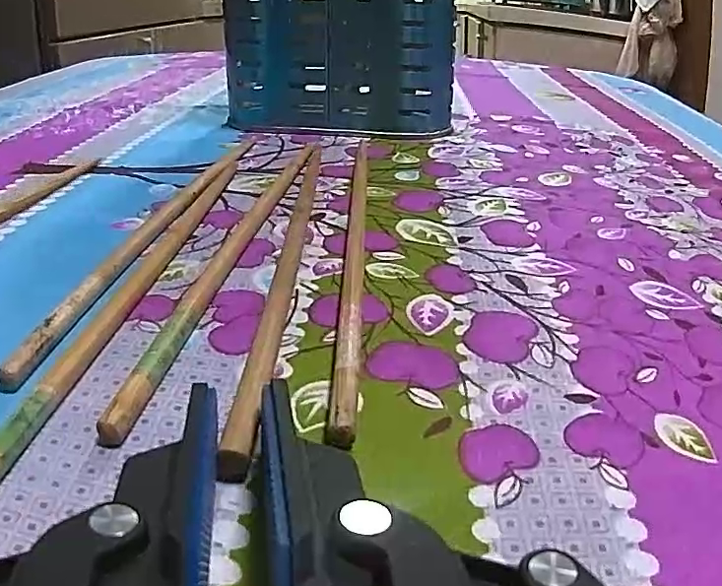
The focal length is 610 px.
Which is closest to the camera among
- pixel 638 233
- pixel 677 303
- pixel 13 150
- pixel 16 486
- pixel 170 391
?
pixel 16 486

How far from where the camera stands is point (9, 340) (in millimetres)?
151

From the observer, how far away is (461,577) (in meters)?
0.07

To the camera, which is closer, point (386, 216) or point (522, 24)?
point (386, 216)

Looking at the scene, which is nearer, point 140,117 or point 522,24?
point 140,117

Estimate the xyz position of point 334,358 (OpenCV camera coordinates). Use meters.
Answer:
(-0.007, 0.016, 0.153)

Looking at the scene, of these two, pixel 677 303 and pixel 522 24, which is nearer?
pixel 677 303

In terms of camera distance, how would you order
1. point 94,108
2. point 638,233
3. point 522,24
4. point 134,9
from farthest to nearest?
point 522,24, point 134,9, point 94,108, point 638,233

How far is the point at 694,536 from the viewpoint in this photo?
4.11 inches

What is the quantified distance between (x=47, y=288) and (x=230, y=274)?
0.06m

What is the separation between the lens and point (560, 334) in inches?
6.72

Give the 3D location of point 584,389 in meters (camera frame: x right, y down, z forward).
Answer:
(0.058, 0.025, 0.148)

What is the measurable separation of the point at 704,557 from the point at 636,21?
166.3 centimetres

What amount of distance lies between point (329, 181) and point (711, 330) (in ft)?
0.59

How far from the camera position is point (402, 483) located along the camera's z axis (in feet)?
0.39

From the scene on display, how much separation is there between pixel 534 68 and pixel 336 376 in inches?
26.66

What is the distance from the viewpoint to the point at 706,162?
0.36m

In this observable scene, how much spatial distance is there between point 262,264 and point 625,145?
290 millimetres

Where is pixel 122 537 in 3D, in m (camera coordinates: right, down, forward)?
(-0.030, 0.033, 0.072)

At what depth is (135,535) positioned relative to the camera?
0.239 feet

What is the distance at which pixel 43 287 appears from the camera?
0.593 ft

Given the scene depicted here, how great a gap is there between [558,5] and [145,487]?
2.36 metres

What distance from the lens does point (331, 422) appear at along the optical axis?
5.12 inches
